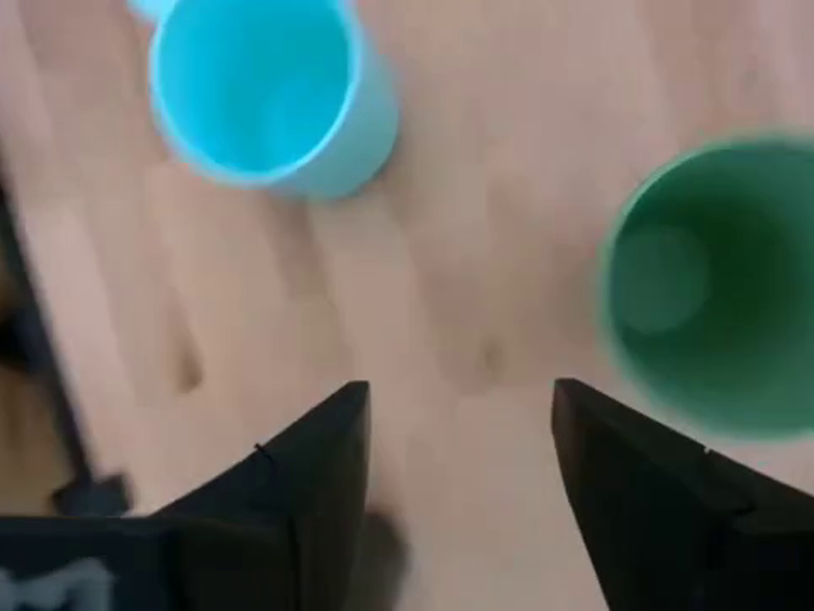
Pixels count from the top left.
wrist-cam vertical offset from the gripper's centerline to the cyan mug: up 0.064 m
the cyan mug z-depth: 0.268 m
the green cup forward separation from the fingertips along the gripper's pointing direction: 0.100 m
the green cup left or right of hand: right
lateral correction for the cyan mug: left 0.078 m
